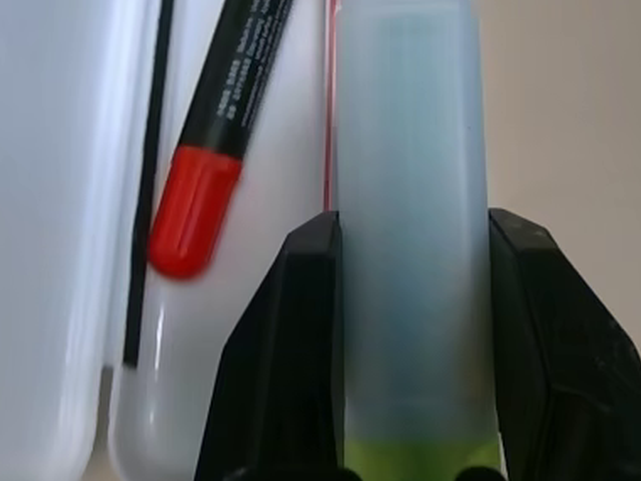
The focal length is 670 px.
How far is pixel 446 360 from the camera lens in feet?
0.364

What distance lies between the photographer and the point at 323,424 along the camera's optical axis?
79mm

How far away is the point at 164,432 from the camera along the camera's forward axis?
165 mm

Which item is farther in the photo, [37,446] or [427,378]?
[37,446]

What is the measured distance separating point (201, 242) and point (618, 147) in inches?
4.48

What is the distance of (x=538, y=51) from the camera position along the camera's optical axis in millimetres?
185

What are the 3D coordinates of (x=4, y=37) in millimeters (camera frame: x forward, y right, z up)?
(147, -69, 44)

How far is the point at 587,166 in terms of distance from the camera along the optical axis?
0.176m

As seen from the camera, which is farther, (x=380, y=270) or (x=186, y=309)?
(x=186, y=309)

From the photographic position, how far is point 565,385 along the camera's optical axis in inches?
3.10

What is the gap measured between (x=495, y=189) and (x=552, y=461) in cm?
10.7

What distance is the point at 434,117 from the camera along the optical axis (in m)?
0.115

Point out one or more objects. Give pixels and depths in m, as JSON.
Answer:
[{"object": "translucent stick", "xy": [405, 226], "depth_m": 0.115}, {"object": "red marker", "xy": [237, 91], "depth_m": 0.174}]

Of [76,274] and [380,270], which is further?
[76,274]

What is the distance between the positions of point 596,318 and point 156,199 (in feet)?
0.399

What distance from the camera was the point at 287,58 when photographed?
18.8 cm

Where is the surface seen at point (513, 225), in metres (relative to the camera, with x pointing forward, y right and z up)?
(0.112, 0.033, 0.003)
